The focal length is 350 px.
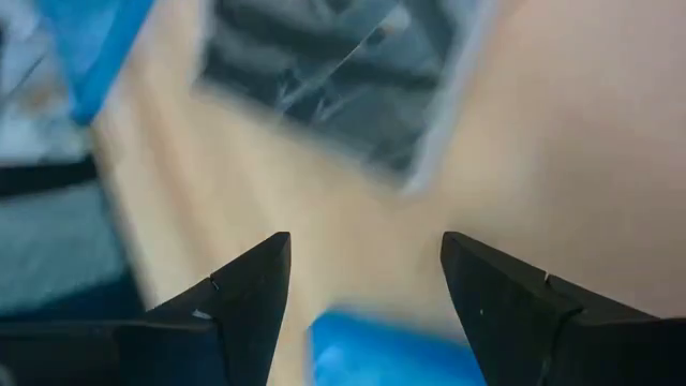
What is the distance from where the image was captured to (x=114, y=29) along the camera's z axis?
0.743ft

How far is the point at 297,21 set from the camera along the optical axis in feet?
0.454

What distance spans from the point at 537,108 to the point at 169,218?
0.204 metres

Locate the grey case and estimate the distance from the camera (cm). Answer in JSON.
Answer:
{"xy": [332, 74], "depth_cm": 13.1}

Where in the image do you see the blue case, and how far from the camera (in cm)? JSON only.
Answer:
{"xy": [386, 349], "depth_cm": 12.2}

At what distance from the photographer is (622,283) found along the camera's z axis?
8.8cm

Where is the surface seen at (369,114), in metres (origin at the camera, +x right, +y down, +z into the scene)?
(0.010, -0.029, 0.124)

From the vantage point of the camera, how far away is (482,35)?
0.100 meters

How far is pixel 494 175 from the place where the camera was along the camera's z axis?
10.2 cm

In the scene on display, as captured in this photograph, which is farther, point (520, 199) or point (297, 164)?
point (297, 164)

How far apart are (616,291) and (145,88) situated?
0.817 ft

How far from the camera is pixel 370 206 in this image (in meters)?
0.129

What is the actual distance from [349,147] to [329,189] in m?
0.019

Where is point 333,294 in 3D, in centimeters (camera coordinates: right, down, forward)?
(-0.3, 4.1, 14.4)

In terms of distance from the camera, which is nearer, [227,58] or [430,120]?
[430,120]

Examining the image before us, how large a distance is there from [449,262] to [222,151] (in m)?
0.126

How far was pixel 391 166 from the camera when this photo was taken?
12.1cm

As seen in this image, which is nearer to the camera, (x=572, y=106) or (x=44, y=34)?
(x=572, y=106)

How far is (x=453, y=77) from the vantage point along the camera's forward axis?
106 millimetres
